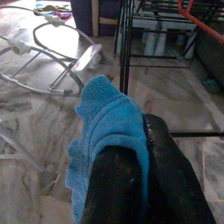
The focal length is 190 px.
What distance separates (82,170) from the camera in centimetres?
10.3

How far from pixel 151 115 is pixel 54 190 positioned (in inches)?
30.26

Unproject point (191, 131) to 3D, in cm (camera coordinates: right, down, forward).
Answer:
(42.1, 10.3, 99.0)

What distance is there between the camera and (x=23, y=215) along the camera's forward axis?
0.679 metres

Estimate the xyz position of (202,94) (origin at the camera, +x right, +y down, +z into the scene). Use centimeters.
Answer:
(59.6, -11.5, 121.5)

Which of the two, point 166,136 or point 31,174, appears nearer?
point 166,136

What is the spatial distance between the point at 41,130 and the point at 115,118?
3.027 feet

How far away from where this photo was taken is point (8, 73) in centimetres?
120.3

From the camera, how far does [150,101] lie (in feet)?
3.685

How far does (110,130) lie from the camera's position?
72 millimetres

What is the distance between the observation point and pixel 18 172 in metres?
0.782

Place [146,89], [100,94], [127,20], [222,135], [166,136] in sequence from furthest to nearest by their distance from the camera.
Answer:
[146,89] > [222,135] > [127,20] > [100,94] > [166,136]

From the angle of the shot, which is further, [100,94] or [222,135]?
[222,135]

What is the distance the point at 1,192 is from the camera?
0.726 m

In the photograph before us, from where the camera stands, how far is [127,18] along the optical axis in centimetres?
71.4

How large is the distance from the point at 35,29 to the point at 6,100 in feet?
1.776

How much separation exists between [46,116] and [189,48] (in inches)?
44.66
